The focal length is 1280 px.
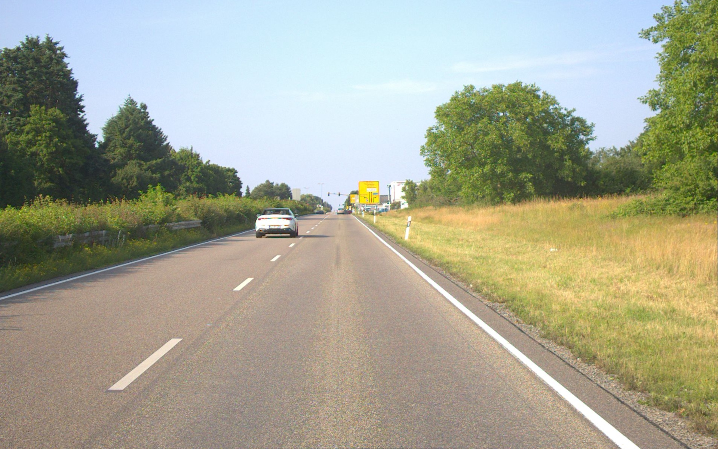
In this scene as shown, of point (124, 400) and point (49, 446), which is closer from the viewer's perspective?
point (49, 446)

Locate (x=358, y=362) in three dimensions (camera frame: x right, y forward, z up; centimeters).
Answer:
(2, 1248, -137)

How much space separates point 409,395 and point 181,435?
2.36m

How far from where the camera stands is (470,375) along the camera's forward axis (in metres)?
11.5

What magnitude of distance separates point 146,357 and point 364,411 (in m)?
3.68

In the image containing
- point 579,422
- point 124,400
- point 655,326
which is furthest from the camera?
point 655,326

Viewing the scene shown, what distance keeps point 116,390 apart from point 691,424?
4.52 meters

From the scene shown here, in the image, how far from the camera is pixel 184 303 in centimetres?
1932

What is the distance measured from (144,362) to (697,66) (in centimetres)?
4442

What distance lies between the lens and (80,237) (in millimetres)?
31877

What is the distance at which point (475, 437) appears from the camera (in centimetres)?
848

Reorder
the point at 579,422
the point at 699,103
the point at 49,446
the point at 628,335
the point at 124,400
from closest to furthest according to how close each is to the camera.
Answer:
the point at 49,446 < the point at 579,422 < the point at 124,400 < the point at 628,335 < the point at 699,103

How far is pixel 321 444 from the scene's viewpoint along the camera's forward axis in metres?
8.21

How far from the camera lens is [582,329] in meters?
15.7

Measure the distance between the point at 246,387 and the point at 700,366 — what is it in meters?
4.38

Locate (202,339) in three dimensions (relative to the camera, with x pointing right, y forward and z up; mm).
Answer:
(-1727, 14322, -1331)

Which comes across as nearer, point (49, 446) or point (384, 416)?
point (49, 446)

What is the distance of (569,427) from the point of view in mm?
8857

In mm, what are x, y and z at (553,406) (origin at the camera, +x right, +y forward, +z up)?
(1503, 9780, -1414)

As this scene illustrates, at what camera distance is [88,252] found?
2931cm

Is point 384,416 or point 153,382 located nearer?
point 384,416

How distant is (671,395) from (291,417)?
336cm

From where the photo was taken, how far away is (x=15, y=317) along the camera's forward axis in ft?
56.2
